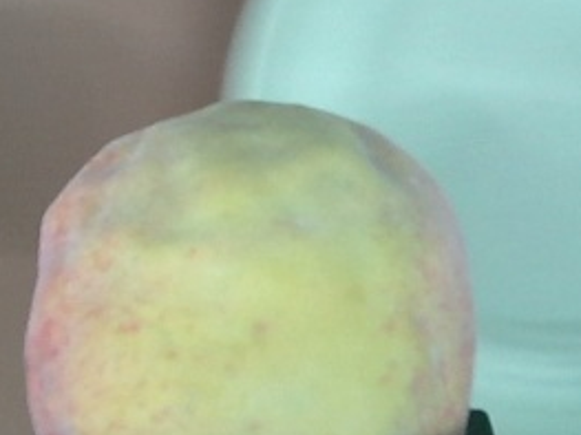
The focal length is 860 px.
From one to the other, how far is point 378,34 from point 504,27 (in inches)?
1.52

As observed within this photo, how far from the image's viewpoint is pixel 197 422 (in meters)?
0.107

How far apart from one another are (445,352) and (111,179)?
0.169 feet

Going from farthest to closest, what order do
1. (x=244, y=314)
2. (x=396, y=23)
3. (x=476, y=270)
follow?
(x=476, y=270)
(x=396, y=23)
(x=244, y=314)

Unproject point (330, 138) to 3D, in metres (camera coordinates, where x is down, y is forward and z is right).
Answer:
(-0.012, 0.122, 0.006)

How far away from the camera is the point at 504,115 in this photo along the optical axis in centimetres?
26.4

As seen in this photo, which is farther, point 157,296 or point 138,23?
point 138,23

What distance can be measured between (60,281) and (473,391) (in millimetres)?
202

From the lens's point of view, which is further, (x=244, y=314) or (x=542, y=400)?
(x=542, y=400)

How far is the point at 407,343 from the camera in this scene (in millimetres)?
110

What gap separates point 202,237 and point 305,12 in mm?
147

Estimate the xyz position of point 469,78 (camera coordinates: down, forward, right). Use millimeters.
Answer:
(-43, 259, 55)

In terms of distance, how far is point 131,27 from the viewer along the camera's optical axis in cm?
26.3

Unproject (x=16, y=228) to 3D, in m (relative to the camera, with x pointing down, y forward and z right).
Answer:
(0.003, 0.293, -0.091)

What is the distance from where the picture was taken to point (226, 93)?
27.0 cm

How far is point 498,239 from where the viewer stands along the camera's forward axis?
28.1 centimetres

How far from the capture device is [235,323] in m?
0.106

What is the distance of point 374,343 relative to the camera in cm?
10.9

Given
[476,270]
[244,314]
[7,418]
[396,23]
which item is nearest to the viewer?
[244,314]

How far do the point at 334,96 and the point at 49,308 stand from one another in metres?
0.153

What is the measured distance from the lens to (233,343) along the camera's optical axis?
106 mm

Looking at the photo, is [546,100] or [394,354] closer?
[394,354]

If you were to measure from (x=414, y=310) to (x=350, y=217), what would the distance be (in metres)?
0.015
